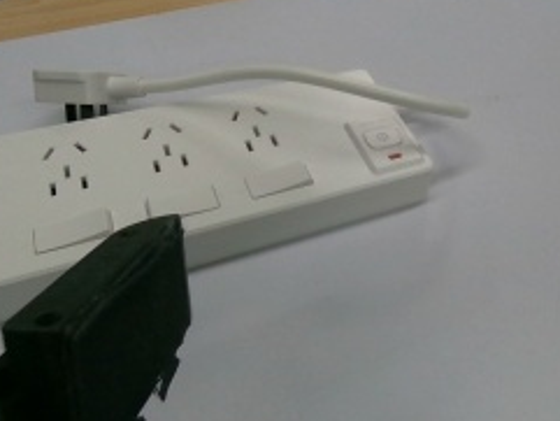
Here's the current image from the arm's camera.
Comparing how far the surface at (77,275) and the plug at (73,91) are from the camera, the nearer is the surface at (77,275).
Comparing how far the surface at (245,277) and the surface at (484,117) are from the camera, the nearer is the surface at (245,277).
Comparing how far the surface at (544,26) and the surface at (203,136) are from the camera, the nearer is the surface at (203,136).
Comparing how far the surface at (128,326) and the strip at (180,175) are from the camera, the nearer is the surface at (128,326).
Measured in 3D, the distance from the surface at (245,277) to the strip at (180,175) is 55 mm.
Going straight from the surface at (128,326) to the plug at (73,91) covers 215 mm.
From the viewpoint of this photo, the surface at (377,263) is 237 mm away.
